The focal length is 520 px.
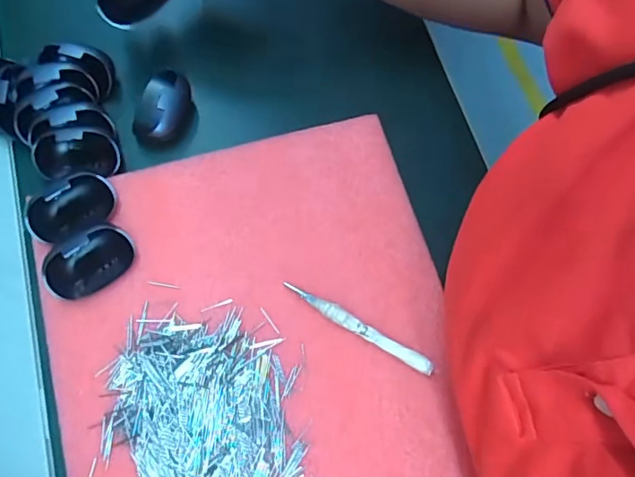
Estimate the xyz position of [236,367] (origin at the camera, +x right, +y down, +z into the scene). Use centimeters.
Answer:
(-5.2, 8.3, 33.4)

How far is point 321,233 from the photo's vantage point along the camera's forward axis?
1.219 ft

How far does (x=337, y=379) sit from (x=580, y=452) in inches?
6.35

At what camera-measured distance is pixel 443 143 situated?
1.330 feet

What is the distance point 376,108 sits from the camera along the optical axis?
1.338 feet

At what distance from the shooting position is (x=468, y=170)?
1.301ft

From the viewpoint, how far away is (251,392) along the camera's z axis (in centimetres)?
33.0

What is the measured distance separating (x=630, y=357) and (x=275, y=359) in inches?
8.19

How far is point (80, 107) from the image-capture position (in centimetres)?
37.3

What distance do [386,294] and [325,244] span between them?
0.056 m

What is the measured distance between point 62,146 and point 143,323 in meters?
0.144

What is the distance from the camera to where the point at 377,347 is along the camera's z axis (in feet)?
1.129

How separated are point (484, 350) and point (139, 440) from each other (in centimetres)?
21.5

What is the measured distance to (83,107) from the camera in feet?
1.226

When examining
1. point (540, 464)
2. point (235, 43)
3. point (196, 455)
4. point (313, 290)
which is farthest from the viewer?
point (235, 43)

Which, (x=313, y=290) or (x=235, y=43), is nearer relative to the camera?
(x=313, y=290)

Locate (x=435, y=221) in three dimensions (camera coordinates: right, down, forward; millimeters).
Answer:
(87, -12, 378)

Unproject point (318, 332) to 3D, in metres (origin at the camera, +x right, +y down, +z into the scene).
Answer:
(0.001, 0.063, 0.347)

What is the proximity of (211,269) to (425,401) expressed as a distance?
0.168 m

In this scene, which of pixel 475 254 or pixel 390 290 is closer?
pixel 475 254

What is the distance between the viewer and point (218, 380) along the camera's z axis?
0.329 metres

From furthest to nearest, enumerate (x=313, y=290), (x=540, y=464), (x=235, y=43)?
(x=235, y=43), (x=313, y=290), (x=540, y=464)

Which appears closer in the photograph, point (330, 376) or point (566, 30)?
point (566, 30)
